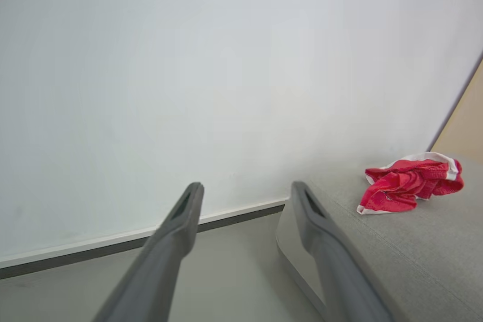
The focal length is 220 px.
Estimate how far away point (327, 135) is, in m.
0.833
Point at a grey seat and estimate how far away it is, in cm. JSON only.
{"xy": [444, 251], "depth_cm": 35.9}
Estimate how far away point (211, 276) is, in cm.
60.0
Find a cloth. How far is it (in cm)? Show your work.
Pixel: (420, 176)
Endpoints: (362, 197), (461, 166)
Span in pixels = sqrt((461 - 362)^2 + (197 - 166)^2) = 104 px
Physical span: about 19.3 cm
Depth = focal length * physical span / span in pixels = 220 * 19.3 / 104 = 40.8 cm
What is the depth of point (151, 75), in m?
0.446
